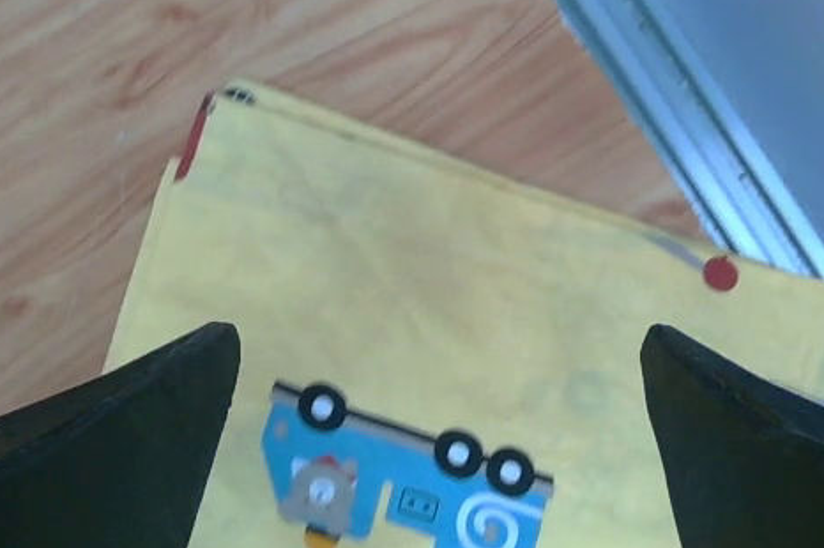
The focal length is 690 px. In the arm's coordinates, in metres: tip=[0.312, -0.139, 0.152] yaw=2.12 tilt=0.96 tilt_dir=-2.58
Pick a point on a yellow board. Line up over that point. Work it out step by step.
Yellow board: at (462, 297)
Going straight down, the gripper lands at: (452, 331)
Error right in the picture ≈ 0.003 m
Error up in the picture ≈ 0.013 m
Picture right, in the arm's axes = (cos(yaw), sin(yaw)) = (cos(2.12), sin(2.12)) = (-0.522, 0.853)
Picture up, in the arm's axes = (-sin(yaw), cos(yaw)) = (-0.853, -0.522)
Move = error right × picture right + error up × picture up = 0.003 × (-0.522, 0.853) + 0.013 × (-0.853, -0.522) = (-0.013, -0.004) m
Goal = tip + move = (0.312, -0.139) + (-0.013, -0.004) = (0.299, -0.143) m
Length of the move = √((-0.013)² + (-0.004)²) = 0.014 m
Lined up already (within 0.02 m)? 0.014 < 0.02, so yes
